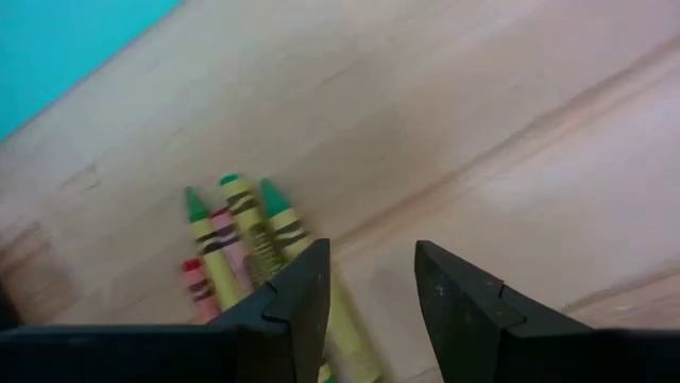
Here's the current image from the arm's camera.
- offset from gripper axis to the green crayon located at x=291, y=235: Left: 2.8 cm, up: 0.1 cm.
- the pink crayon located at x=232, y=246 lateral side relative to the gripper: Left.
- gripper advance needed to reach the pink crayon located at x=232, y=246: 1.5 cm.
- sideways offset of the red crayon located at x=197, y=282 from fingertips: Left: 6.5 cm.
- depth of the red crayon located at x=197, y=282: 12.9 cm.
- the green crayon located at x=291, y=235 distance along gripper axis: 1.1 cm.
